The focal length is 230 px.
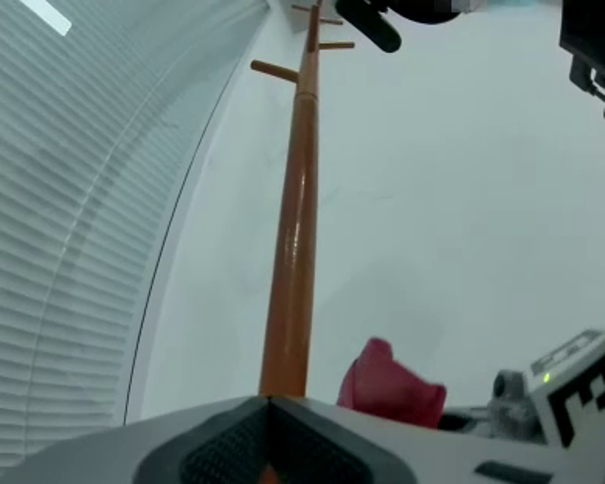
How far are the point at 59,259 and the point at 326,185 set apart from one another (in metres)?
0.61

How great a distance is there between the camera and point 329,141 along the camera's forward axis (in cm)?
69.6

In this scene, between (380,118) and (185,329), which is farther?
(380,118)

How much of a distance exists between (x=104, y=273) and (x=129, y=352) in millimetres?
162

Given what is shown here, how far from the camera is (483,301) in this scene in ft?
1.35

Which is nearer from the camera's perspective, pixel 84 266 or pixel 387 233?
pixel 84 266

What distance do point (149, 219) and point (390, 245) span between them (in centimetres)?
51.9

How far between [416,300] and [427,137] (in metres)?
0.44

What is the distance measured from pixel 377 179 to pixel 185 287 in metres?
0.53

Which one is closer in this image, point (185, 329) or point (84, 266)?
point (84, 266)

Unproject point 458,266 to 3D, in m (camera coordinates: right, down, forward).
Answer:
(0.328, 0.040, 0.458)

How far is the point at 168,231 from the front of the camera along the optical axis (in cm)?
46.0

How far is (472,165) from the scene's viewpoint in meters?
0.54

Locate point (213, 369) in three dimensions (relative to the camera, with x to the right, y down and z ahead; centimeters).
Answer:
(-18.7, 27.2, 42.6)

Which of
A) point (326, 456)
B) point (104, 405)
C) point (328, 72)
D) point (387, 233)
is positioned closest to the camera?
point (326, 456)

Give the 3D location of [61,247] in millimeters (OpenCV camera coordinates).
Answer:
(-383, -9, 263)

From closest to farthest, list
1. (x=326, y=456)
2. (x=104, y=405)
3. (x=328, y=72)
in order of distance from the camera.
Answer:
(x=326, y=456), (x=104, y=405), (x=328, y=72)

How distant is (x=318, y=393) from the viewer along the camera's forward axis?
1.390 ft

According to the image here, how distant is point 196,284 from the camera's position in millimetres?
462

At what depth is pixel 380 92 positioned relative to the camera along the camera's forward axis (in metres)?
0.72

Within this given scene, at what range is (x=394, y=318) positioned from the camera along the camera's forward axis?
1.479 ft

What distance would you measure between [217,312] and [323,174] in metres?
0.45

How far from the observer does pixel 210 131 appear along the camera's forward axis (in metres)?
0.59
